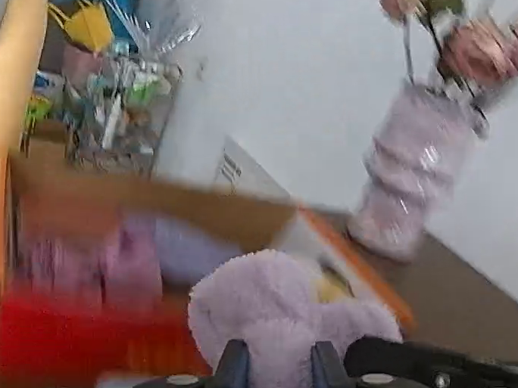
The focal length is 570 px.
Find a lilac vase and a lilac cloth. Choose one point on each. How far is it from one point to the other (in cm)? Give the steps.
Lilac vase: at (426, 135), depth ~ 74.5 cm
Lilac cloth: at (257, 299), depth ~ 16.0 cm
Offset in the image plane ~ 24.2 cm
Depth offset = 74.5 - 16.0 = 58.5 cm
Total distance = sqrt(offset in the image plane**2 + depth offset**2) = sqrt(24.2**2 + 58.5**2) = 63.3 cm
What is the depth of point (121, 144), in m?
2.206
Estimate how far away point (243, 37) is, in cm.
180.7
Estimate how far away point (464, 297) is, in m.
0.767
